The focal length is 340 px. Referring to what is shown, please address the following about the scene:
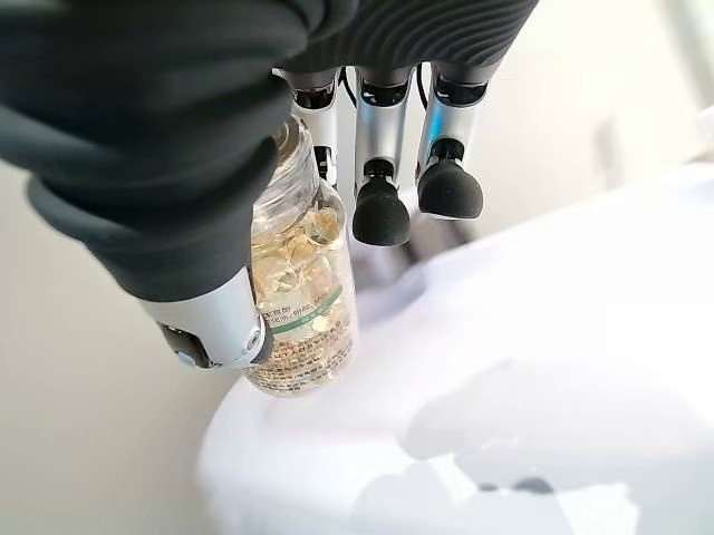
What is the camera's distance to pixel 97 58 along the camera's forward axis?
0.035 meters

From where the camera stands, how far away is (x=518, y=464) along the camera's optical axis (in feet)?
0.582

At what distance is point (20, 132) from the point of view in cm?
4.0

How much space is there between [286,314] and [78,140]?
2.92 inches

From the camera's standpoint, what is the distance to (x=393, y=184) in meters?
0.124

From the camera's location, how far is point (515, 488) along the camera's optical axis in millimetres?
171

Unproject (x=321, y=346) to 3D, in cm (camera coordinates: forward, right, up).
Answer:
(12.2, -1.1, -2.7)

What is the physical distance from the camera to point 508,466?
180 millimetres

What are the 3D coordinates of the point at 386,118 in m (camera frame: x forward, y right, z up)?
(0.109, 0.011, 0.048)

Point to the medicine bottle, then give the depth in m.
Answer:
(299, 297), 0.106 m

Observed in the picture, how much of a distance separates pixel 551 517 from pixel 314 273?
156 mm

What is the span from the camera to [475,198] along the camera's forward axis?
0.112m

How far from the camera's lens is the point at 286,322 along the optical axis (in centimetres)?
10.9
